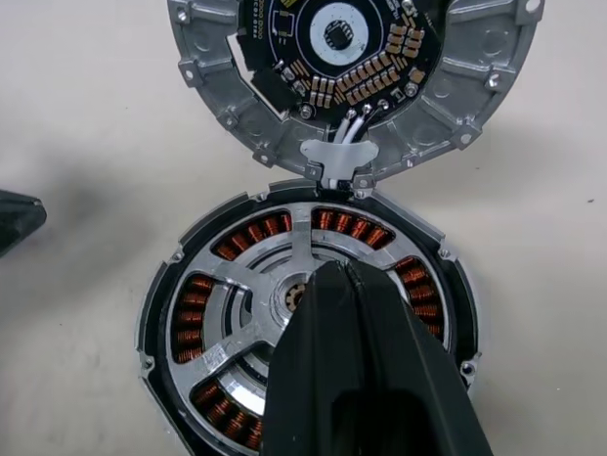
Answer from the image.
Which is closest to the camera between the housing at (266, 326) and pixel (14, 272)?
Looks like the housing at (266, 326).

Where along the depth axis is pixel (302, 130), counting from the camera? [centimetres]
12.4 centimeters from the camera.

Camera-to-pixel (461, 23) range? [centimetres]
9.5 centimeters or so.

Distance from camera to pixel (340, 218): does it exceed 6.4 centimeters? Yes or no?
Yes.

